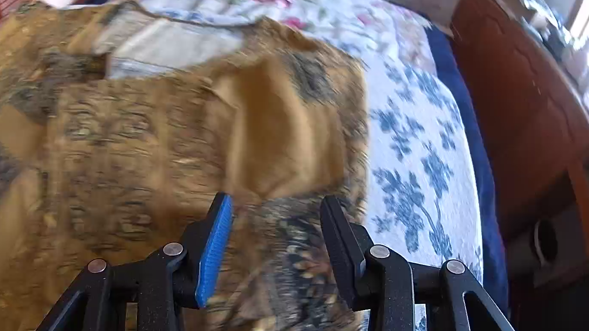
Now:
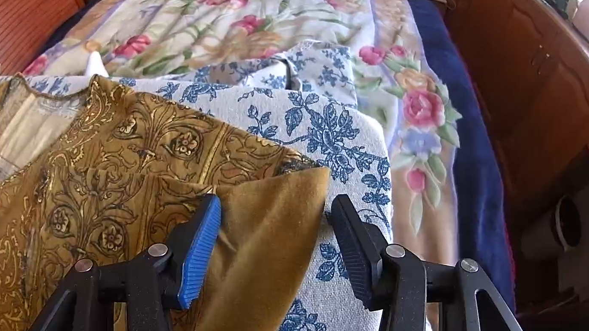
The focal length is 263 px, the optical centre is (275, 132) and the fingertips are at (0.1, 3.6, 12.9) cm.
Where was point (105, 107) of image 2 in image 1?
[277, 42]
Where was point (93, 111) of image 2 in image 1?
[265, 42]
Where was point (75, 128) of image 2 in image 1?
[252, 49]
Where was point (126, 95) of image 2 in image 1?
[301, 37]
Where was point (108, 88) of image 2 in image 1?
[279, 28]
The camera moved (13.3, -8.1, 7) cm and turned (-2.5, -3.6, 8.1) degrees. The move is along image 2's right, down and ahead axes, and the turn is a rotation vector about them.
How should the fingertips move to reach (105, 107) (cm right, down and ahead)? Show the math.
In image 1: (277, 42)
Lens distortion: too large to triangulate
Estimated depth ≈ 16.5 cm
Right of the camera ≈ -12.6 cm
Down from the camera ≈ -1.9 cm
Offset = (right, down, depth) - fingertips = (-12.6, -1.9, 16.5) - (0.1, 3.6, 12.9) = (-12.7, -5.5, 3.6) cm
If I closed now, would that point be between the fingertips? no
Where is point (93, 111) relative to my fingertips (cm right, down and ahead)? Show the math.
In image 1: (265, 42)
Lens distortion: too large to triangulate
Estimated depth ≈ 16.4 cm
Right of the camera ≈ -13.7 cm
Down from the camera ≈ -1.6 cm
Offset = (right, down, depth) - fingertips = (-13.7, -1.6, 16.4) - (0.1, 3.6, 12.9) = (-13.8, -5.2, 3.5) cm
If I closed now, would that point be between the fingertips? no
